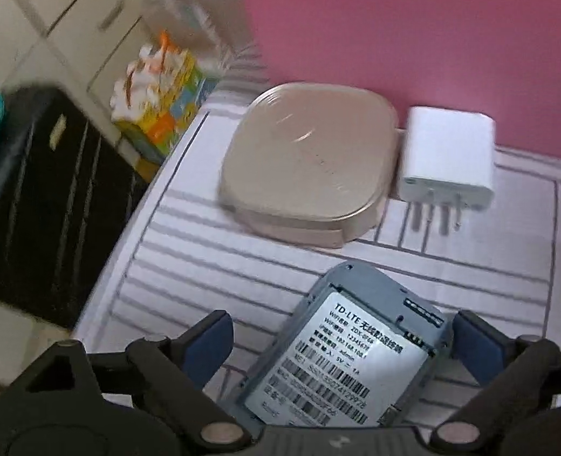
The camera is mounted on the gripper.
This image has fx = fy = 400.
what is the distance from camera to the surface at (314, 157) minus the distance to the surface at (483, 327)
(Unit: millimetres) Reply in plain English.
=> 63 mm farther.
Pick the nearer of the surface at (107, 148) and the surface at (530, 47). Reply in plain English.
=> The surface at (530, 47) is in front.
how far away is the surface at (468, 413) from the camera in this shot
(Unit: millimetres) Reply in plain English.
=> About 62 mm from the camera.
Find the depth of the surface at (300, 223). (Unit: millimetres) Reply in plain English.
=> The depth is 168 mm.
